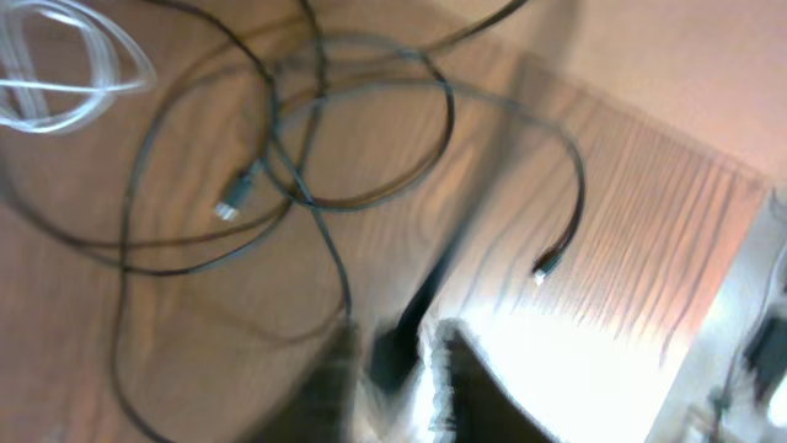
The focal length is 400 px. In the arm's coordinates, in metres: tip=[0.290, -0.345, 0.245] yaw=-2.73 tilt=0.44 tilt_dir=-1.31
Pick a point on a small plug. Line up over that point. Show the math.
Small plug: pixel (239, 188)
Spot straight below the gripper: (369, 261)
Gap right in the image ≈ -0.112 m
Gap up in the image ≈ 0.062 m
Image right, in the arm's axes = (cos(yaw), sin(yaw)) = (cos(-2.73), sin(-2.73)) = (-0.916, -0.400)
Image up, in the arm's axes = (-sin(yaw), cos(yaw)) = (0.400, -0.916)
Move = gap right × image right + gap up × image up = -0.112 × (-0.916, -0.400) + 0.062 × (0.400, -0.916) = (0.127, -0.012) m
Target = tip + move = (0.290, -0.345) + (0.127, -0.012) = (0.417, -0.357) m
Distance to move = √(0.127² + (-0.012)²) = 0.128 m
Lined up to begin with (within 0.02 m)? 0.128 ≥ 0.02, so no
